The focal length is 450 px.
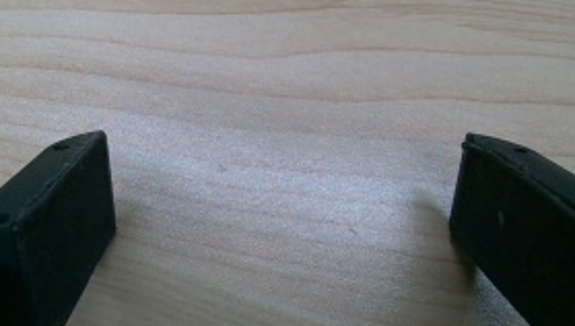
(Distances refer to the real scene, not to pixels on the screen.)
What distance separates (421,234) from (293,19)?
0.069m

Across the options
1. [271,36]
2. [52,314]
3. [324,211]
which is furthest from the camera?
[271,36]

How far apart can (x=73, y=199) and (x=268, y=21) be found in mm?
83

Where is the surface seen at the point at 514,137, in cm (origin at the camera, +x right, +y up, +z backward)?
(5.8, 0.7, -12.0)

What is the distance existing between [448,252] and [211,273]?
0.175ft

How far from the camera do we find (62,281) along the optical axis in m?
0.064

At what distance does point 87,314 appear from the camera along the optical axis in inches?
3.60

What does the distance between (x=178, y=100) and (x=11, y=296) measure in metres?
0.069

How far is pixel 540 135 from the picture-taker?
0.396ft

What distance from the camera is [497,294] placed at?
0.102 metres

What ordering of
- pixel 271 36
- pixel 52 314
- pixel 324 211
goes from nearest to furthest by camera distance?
1. pixel 52 314
2. pixel 324 211
3. pixel 271 36

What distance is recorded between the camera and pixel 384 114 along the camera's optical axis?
11.9cm

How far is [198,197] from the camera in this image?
0.105m

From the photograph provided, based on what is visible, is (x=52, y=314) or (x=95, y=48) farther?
(x=95, y=48)

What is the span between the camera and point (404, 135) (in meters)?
0.117

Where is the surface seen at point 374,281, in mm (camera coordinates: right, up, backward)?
(19, -26, -101)

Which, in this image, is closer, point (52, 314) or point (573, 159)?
point (52, 314)

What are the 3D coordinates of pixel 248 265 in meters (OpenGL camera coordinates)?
(-0.009, -0.022, -0.099)

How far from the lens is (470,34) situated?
0.133m

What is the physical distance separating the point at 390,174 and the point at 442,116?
0.023 meters

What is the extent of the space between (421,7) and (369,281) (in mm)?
84

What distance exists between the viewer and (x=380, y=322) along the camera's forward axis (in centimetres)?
9.7

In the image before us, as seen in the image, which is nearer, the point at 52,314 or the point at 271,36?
the point at 52,314
